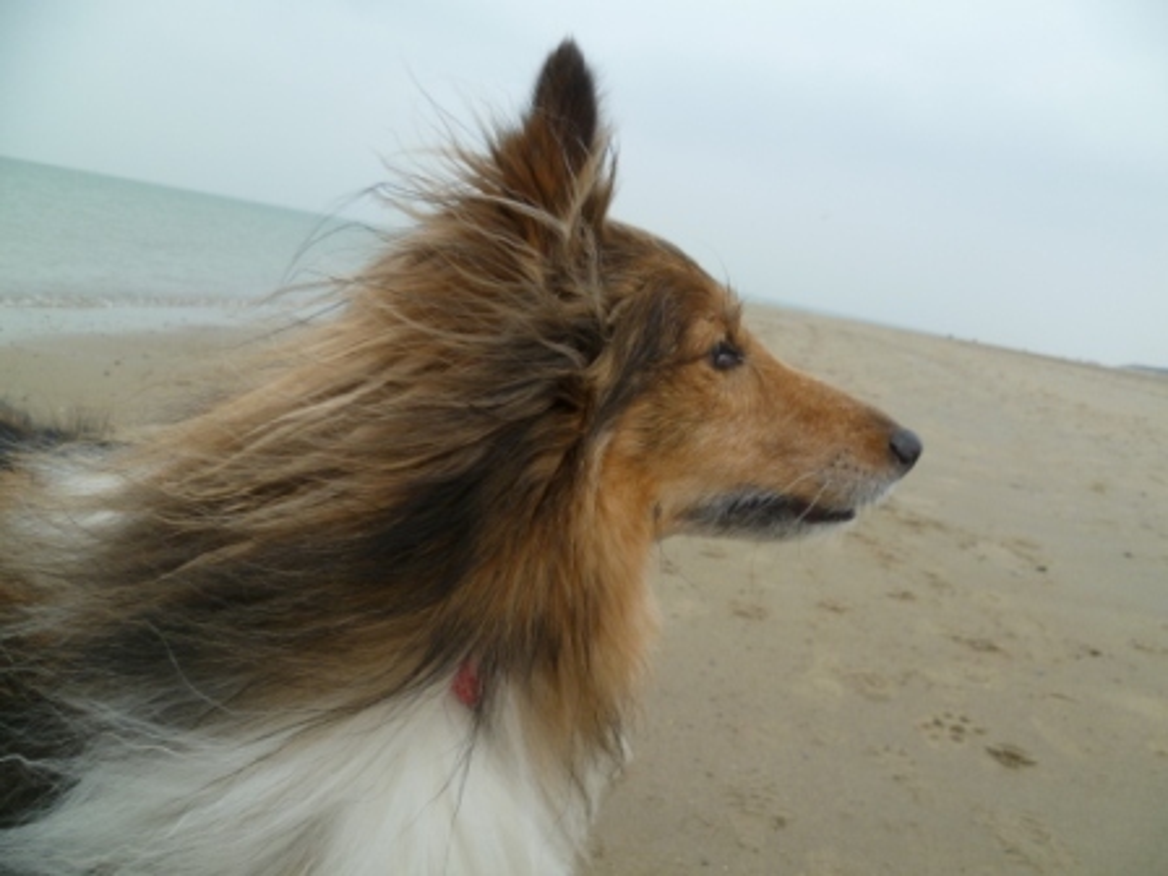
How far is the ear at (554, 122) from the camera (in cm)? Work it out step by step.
Edges: (562, 41), (561, 216)
Physical size ≈ 9.1 cm
Apparent size = √((562 − 561)² + (216 − 41)²) = 175 px
Focal length ≈ 940 px
Depth = focal length × physical size / apparent size = 940 × 9.1 / 175 = 48.9 cm
